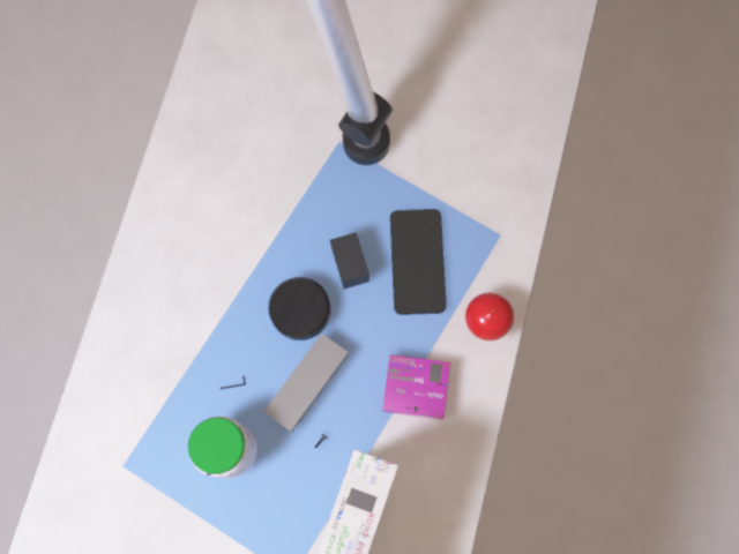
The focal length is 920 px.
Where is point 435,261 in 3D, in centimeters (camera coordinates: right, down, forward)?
(9.4, -2.2, 129.4)

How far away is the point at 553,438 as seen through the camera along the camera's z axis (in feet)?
6.901

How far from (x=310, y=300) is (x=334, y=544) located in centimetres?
35.5

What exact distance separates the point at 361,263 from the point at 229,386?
0.815 ft

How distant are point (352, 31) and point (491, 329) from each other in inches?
17.01

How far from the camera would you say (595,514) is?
206.2 cm

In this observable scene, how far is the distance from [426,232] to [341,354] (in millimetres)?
217

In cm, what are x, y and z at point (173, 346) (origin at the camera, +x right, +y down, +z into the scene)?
(-27.3, 9.8, 128.1)

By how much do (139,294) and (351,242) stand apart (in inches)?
12.30

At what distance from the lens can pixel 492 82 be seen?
1.370 metres

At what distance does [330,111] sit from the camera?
1.362 meters

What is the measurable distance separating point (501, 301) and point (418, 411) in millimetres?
184

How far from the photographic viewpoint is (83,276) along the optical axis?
2.208 meters

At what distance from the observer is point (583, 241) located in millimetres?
2214

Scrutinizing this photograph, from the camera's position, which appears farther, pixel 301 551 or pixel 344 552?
pixel 301 551

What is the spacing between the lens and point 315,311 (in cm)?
125.2

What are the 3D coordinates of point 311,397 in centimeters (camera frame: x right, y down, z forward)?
(-7.8, 16.1, 122.7)

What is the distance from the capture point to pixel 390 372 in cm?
123.7

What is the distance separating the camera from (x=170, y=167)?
1.344m
